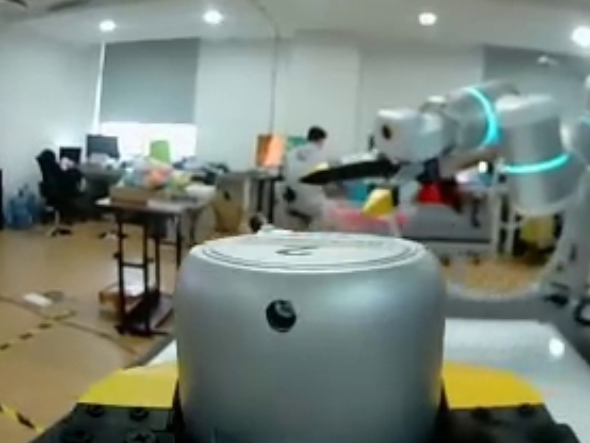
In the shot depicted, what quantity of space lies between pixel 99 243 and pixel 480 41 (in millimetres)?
4927

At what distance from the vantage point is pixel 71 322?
2425 mm

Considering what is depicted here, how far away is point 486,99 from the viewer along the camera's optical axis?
0.64 m

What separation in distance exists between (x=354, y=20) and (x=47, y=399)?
4.46 meters

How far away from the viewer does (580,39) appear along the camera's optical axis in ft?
13.50

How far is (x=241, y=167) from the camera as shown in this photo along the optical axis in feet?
17.79

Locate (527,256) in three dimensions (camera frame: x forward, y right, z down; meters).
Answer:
(4.415, 2.486, 0.432)

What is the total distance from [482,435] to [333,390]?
0.03 metres

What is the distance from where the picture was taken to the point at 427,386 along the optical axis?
80mm

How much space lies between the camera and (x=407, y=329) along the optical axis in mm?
76

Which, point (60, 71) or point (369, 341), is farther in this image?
point (60, 71)

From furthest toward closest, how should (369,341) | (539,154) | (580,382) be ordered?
(539,154) > (580,382) > (369,341)

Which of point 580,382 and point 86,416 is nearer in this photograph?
point 86,416

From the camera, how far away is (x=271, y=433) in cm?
7.4

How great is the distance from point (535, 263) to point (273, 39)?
3.91m

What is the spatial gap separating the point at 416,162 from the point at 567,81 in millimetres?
5332

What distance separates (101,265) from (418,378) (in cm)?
398.4

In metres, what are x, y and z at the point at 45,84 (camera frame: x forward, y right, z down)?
(5.032, -3.270, -1.686)

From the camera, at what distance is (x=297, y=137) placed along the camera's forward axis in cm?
512.4

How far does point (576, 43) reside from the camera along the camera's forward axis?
430.5cm

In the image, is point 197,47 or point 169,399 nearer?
point 169,399

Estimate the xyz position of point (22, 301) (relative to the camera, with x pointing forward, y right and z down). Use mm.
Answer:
(2586, -1809, 576)

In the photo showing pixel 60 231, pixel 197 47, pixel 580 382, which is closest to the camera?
pixel 580 382
